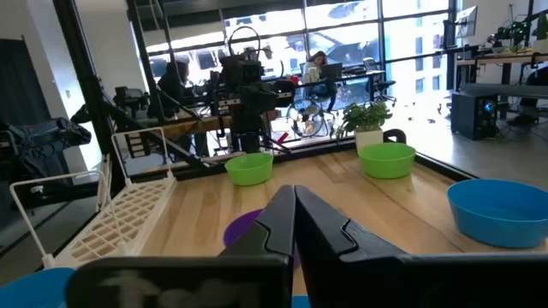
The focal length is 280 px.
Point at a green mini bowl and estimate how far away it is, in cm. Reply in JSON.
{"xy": [392, 152], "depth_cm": 63.8}
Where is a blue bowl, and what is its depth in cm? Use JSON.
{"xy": [499, 208], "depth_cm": 40.2}
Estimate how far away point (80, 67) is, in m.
0.64
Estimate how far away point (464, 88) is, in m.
3.17
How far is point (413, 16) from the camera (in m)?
4.38
